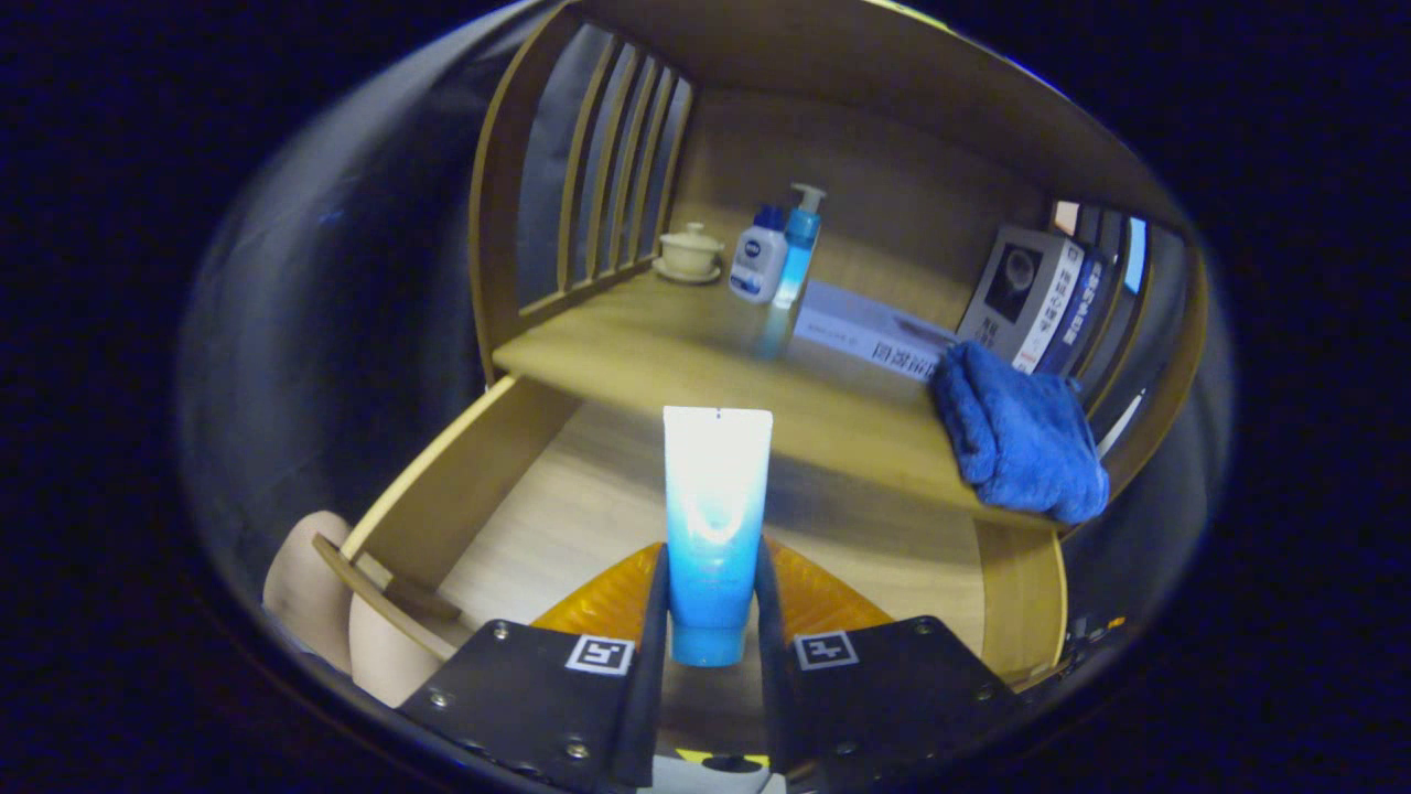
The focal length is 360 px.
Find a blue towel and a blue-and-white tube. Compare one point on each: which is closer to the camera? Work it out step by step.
Blue towel: pixel (1020, 436), depth ~ 18.3 cm
Blue-and-white tube: pixel (714, 518), depth ~ 11.8 cm
Depths: 11.8 < 18.3
Closer: blue-and-white tube
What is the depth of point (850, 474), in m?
0.210
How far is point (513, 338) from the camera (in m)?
0.256
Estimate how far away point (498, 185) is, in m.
0.157
